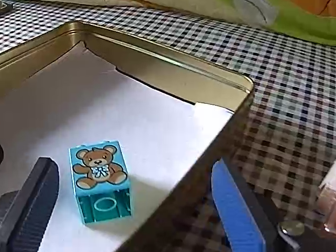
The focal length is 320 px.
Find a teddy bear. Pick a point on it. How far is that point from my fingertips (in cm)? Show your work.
Where the fingertips would meet: at (136, 168), depth ≈ 12.9 cm
Teddy bear: at (100, 183), depth ≈ 16.6 cm
Ahead = object depth - fingertip depth = 16.6 - 12.9 = 3.7 cm
Right of the fingertips ≈ -1.9 cm
Down from the fingertips ≈ 1.9 cm
Distance = √(ahead² + right² + down²) = √(3.7² + (-1.9)² + 1.9²) = 4.6 cm
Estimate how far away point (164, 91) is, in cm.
28.7
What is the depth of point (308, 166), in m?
0.212
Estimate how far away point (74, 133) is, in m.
0.244
